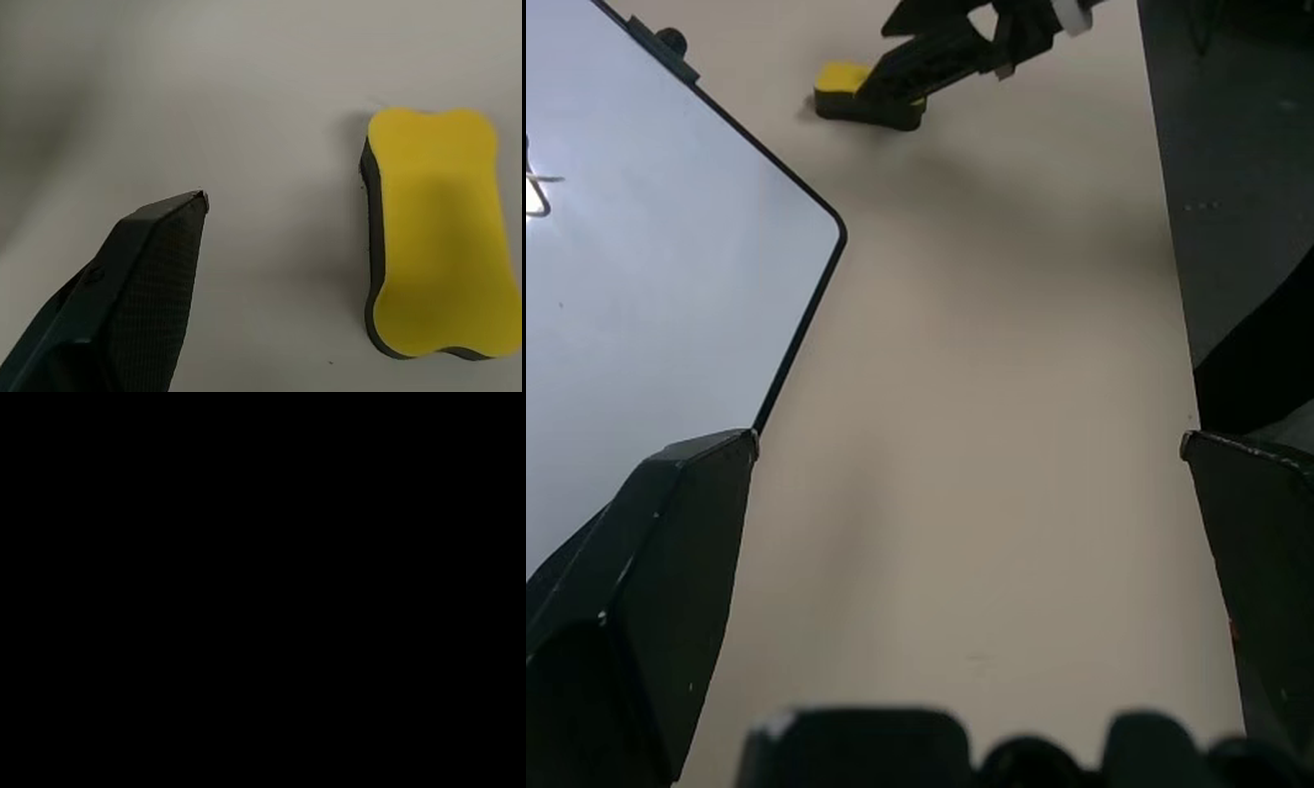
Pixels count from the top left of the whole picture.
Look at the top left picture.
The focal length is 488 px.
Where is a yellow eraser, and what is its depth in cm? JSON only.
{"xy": [443, 231], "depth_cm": 13.4}
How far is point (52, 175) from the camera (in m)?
0.149
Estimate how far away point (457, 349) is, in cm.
12.5
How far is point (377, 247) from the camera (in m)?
0.140
